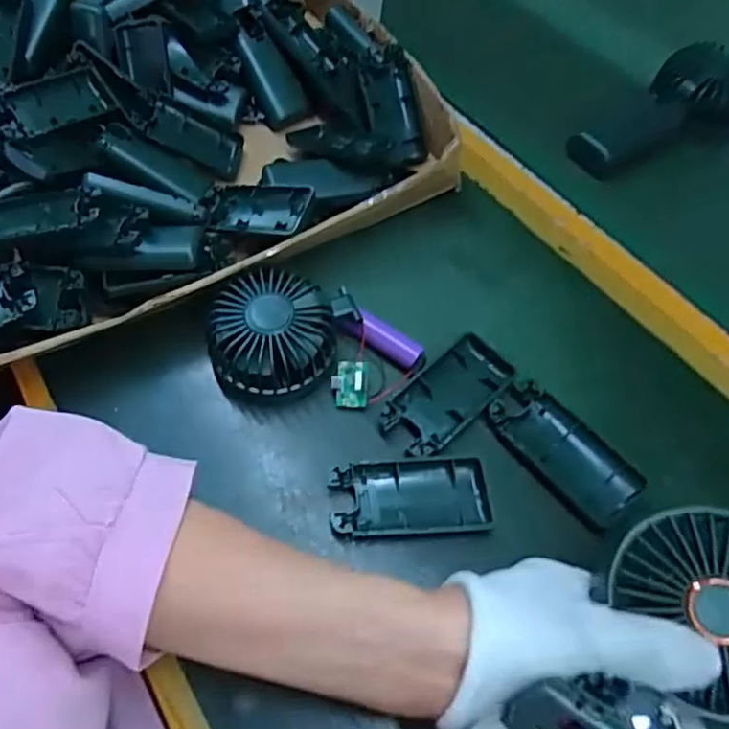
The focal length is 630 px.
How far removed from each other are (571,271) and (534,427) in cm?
13.1

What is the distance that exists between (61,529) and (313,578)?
0.115 meters

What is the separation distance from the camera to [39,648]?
25.7 centimetres

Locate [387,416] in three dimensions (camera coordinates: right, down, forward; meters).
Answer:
(0.012, 0.032, 0.413)

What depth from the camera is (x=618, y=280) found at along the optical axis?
18.83 inches

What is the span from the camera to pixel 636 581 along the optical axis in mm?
312

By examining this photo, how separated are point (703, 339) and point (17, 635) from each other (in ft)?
1.466

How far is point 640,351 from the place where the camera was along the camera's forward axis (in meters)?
0.459

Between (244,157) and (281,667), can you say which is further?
(244,157)

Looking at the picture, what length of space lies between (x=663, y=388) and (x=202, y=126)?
1.296 ft

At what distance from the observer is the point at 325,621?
28.3cm

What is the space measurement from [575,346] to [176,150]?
0.334 meters

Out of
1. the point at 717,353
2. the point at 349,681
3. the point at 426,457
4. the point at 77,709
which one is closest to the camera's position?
the point at 77,709

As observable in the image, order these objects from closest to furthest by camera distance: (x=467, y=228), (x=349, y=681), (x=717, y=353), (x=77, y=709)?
(x=77, y=709), (x=349, y=681), (x=717, y=353), (x=467, y=228)

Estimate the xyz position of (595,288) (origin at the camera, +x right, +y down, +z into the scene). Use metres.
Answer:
(0.160, -0.055, 0.473)

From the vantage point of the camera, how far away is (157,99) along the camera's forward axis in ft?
1.545

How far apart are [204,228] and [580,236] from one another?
11.28 inches

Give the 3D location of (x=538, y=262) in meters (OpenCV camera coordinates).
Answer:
(0.127, -0.078, 0.492)

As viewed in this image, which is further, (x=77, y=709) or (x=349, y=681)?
(x=349, y=681)

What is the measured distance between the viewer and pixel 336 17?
55.7 centimetres

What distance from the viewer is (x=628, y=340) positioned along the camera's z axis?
46.1cm

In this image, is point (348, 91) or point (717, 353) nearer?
point (717, 353)

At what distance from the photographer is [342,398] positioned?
0.421 m
